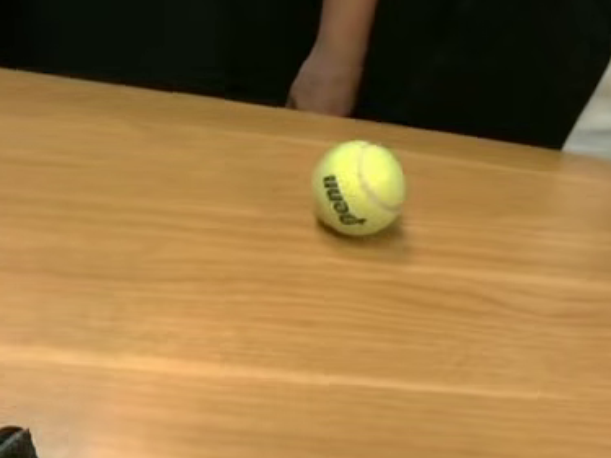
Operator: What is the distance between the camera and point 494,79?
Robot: Roughly 0.651 m from the viewpoint.
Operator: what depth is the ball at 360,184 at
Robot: I'd say 0.412 m.
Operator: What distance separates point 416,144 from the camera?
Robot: The camera is 0.598 m from point 416,144.
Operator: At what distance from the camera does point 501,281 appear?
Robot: 0.427 m, roughly.
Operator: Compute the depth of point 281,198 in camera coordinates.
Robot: Roughly 0.473 m.
